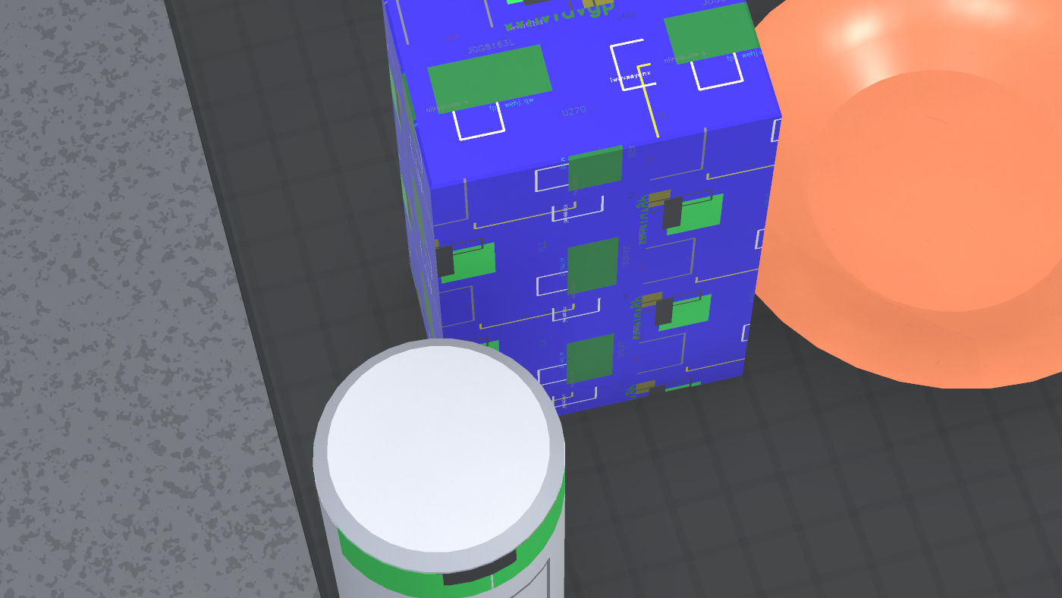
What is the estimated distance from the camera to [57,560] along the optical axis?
1492 mm

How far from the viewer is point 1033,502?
2.767 feet

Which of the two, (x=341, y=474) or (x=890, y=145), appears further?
(x=890, y=145)

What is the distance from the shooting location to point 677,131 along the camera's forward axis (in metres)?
0.708

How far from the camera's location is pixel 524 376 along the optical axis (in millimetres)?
731

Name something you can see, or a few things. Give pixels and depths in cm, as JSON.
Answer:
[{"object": "box", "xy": [585, 184], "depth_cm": 72.0}]

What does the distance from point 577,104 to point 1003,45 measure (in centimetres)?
23.8

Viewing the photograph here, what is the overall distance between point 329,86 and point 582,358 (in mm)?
147

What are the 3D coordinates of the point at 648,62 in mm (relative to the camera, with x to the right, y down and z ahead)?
(30, -61, 717)

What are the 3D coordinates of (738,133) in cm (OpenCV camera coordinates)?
(5.3, -4.3, 71.4)

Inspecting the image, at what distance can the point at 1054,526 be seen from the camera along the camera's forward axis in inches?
33.07

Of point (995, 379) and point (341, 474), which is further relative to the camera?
point (995, 379)

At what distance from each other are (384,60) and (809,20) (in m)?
0.140

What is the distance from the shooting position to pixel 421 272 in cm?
82.3

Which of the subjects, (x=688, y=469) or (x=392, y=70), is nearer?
(x=392, y=70)

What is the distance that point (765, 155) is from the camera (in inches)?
28.71

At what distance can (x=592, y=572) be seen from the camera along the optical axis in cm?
83.5
